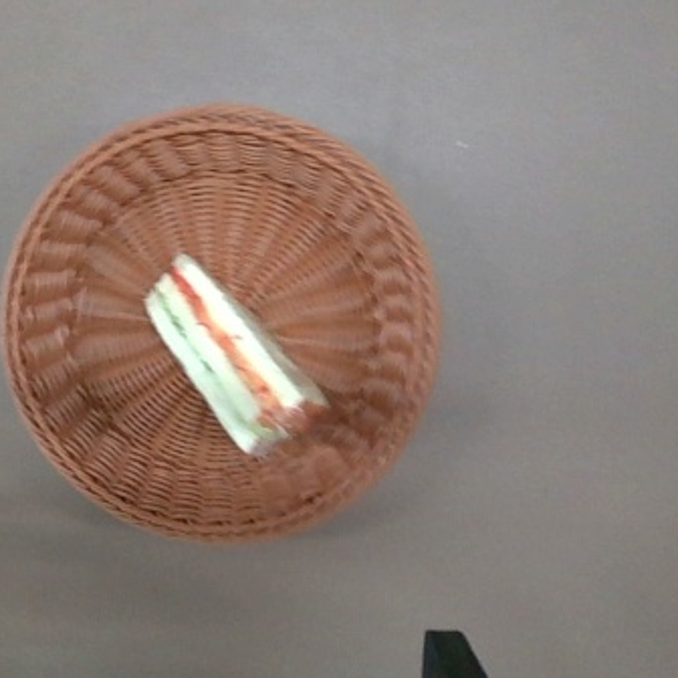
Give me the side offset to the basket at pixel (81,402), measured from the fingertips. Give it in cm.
11.4 left
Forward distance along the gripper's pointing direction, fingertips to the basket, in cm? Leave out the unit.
41.0
